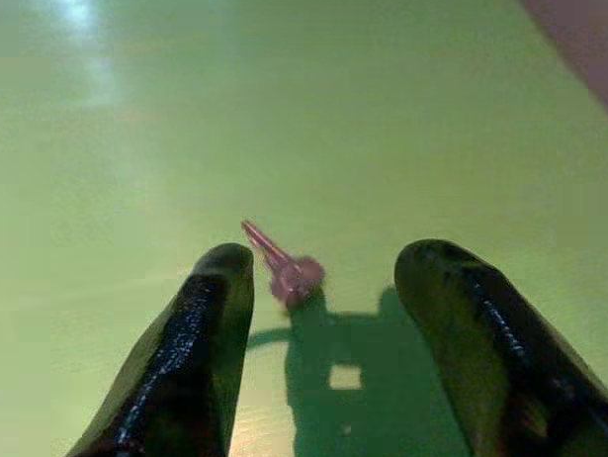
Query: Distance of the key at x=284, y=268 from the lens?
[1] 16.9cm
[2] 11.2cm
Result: 1
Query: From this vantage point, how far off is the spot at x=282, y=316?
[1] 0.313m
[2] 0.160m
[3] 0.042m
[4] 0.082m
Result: 2
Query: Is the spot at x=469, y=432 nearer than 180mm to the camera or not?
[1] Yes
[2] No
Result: 1
